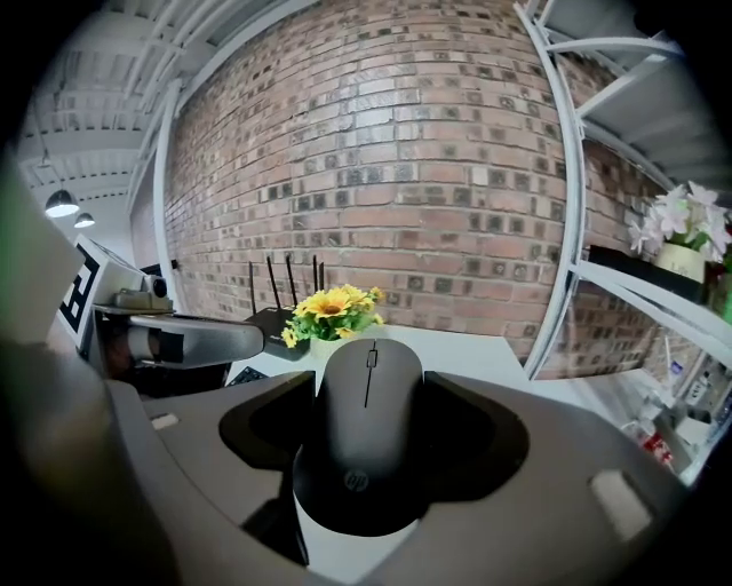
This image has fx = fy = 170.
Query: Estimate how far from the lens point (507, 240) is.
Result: Approximately 376 millimeters.
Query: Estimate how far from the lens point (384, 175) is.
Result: Approximately 424 millimeters.
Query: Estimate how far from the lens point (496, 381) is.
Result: Approximately 297 millimeters.
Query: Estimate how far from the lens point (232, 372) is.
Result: Approximately 324 millimeters.
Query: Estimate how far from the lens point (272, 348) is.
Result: Approximately 384 millimeters.
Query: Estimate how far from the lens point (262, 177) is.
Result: Approximately 537 millimeters.
